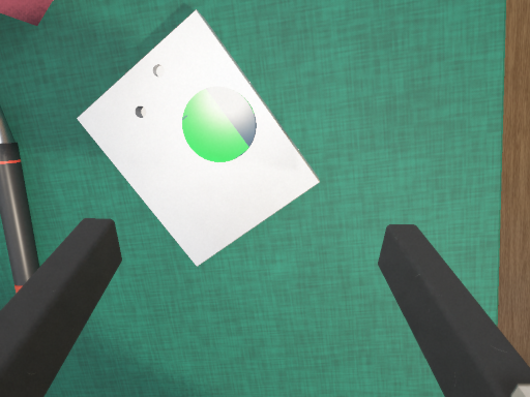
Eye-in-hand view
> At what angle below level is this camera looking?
75 deg.
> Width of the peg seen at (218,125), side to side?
4.0cm.
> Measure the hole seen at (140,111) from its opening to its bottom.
0.8cm.
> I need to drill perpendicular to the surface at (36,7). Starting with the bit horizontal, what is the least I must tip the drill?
0 deg.
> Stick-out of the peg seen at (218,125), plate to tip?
0.6cm.
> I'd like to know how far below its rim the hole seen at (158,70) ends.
0.5cm.
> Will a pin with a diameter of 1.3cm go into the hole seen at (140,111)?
No.
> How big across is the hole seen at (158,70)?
0.7cm.
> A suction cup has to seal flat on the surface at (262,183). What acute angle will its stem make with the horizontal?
90 deg.
